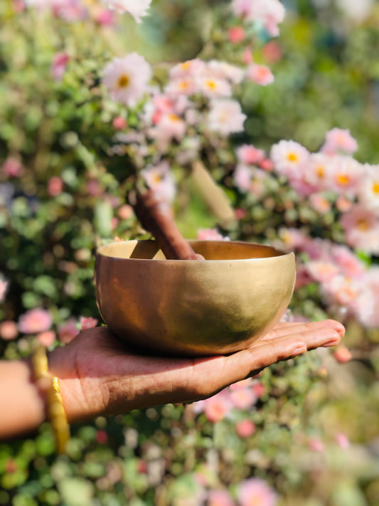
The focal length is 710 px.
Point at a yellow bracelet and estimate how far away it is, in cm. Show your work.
Location: (51, 398)
Edges: (38, 347), (64, 451)
Apparent span = √((64 - 38)² + (451 - 347)²) = 107 px
Real span ≈ 7.0 cm
Depth = focal length · real span / apparent span = 710 · 7.0 / 107 = 46.4 cm
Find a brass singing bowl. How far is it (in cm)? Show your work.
Location: (193, 294)
Edges: (96, 297), (291, 293)
Apparent span = √((291 - 96)² + (297 - 293)²) = 195 px
Real span ≈ 11.8 cm
Depth = focal length · real span / apparent span = 710 · 11.8 / 195 = 43.0 cm
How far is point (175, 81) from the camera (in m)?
0.652
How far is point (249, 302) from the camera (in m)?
0.432
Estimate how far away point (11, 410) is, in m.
0.474
